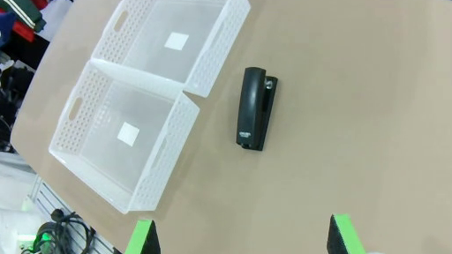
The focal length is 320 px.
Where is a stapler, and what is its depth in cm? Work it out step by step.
Location: (254, 106)
Opposite edges: (246, 148), (262, 69)
Size in the image = sqrt((262 - 246)**2 + (148 - 69)**2) = 81 px
True size ~ 11.4 cm
Depth = focal length * true size / size in the image = 320 * 11.4 / 81 = 45.0 cm
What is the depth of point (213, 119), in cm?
52.8
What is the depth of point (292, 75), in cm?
48.8
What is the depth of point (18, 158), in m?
2.051
